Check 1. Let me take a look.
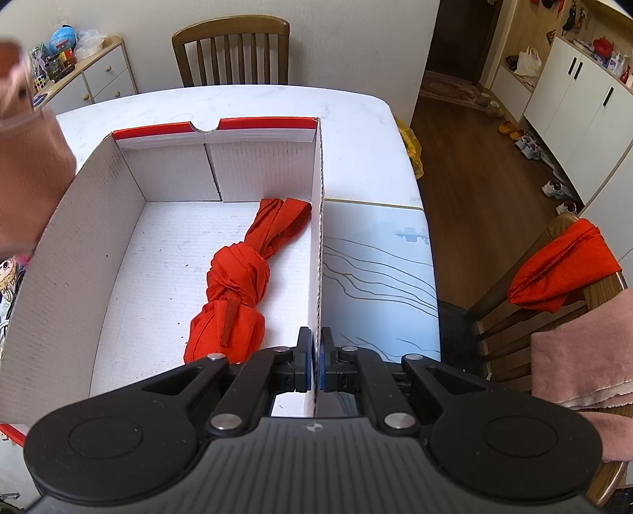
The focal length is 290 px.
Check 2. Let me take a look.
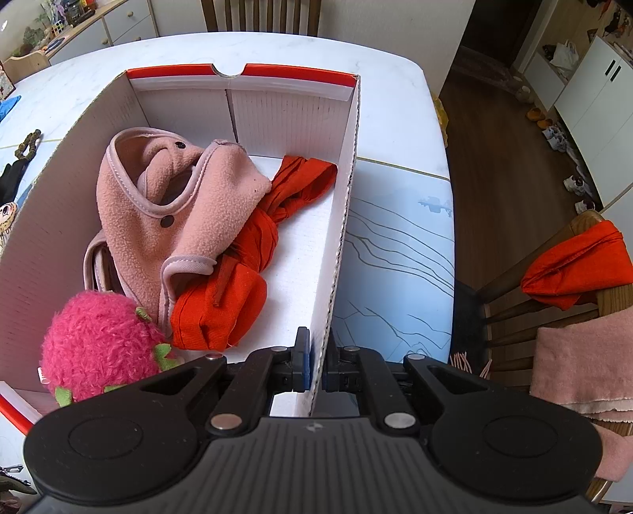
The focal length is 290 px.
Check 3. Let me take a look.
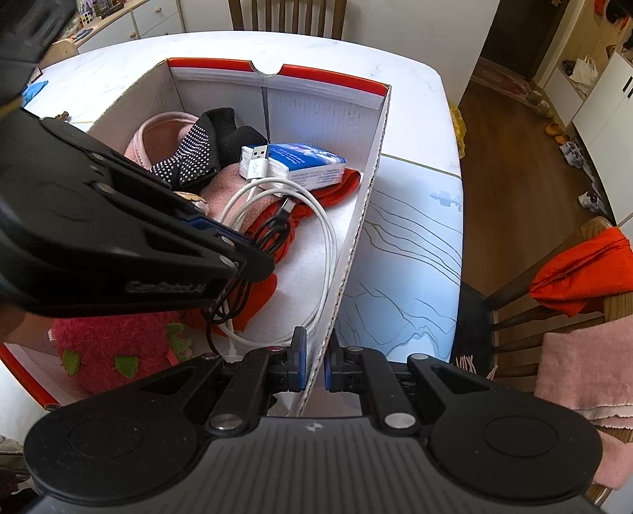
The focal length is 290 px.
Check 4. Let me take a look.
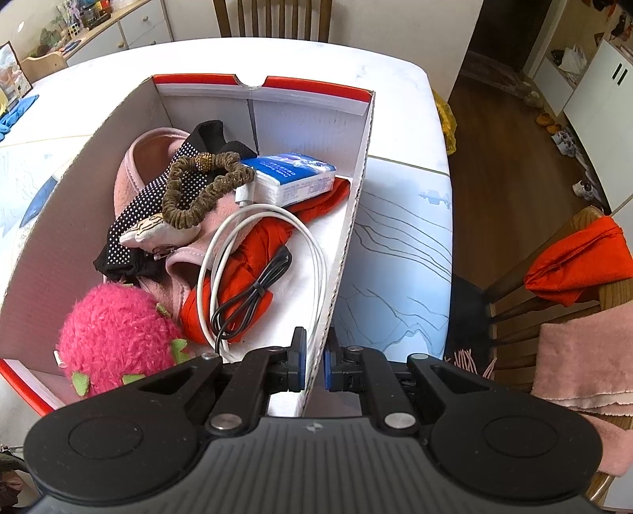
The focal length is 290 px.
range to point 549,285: 0.362 meters
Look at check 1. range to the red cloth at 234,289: 0.217 meters
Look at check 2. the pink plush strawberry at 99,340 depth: 0.123 meters
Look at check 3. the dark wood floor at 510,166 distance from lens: 1.309 meters
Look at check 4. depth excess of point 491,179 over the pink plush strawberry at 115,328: 1.101 meters
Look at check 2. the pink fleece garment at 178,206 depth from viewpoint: 0.197 meters
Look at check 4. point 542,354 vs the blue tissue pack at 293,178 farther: Point 542,354
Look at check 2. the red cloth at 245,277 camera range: 0.178 meters
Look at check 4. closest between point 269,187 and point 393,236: Point 269,187
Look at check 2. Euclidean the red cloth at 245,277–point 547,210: 1.707 meters
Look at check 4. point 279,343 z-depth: 0.220 meters
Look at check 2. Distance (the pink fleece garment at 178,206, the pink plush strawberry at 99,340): 0.112 meters
